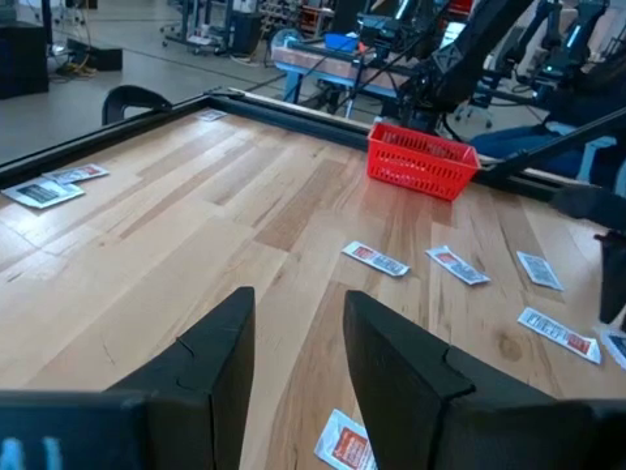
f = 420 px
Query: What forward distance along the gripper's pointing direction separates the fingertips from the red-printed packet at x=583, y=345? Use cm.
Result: Around 21.2 cm
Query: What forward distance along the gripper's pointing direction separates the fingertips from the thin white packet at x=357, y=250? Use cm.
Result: Around 30.5 cm
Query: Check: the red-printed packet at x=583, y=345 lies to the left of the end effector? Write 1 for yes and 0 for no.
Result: 0
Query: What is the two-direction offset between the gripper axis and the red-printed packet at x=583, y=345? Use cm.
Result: Right 26.0 cm, down 15.3 cm
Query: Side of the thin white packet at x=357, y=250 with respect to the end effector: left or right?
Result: Right
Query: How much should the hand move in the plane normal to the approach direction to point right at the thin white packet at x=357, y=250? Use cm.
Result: Right 7.9 cm, down 10.1 cm
